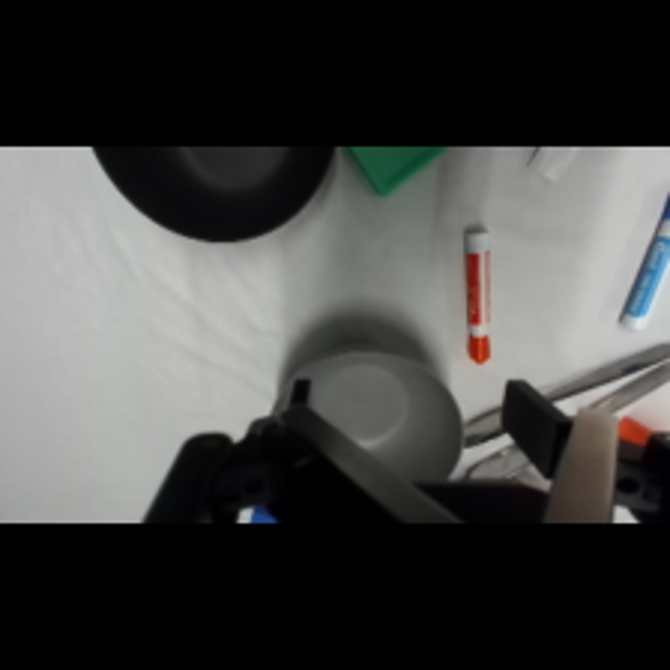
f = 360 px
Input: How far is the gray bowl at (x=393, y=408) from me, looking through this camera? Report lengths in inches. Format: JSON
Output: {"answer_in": 15.1}
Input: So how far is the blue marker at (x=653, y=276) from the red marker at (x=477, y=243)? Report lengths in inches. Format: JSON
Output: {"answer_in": 6.3}
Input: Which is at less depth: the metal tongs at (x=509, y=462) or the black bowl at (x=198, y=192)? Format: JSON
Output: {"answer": "black bowl"}
